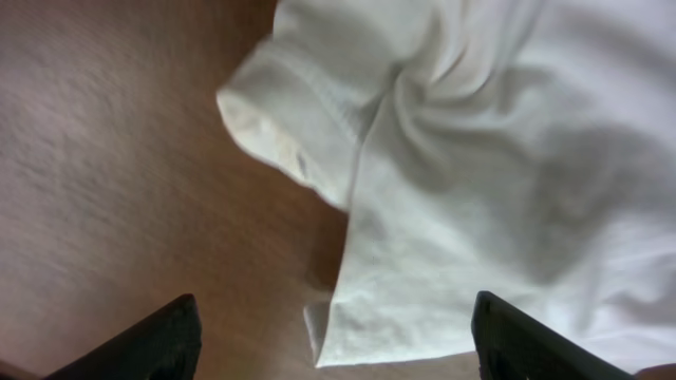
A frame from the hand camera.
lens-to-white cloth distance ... 0.134 m.
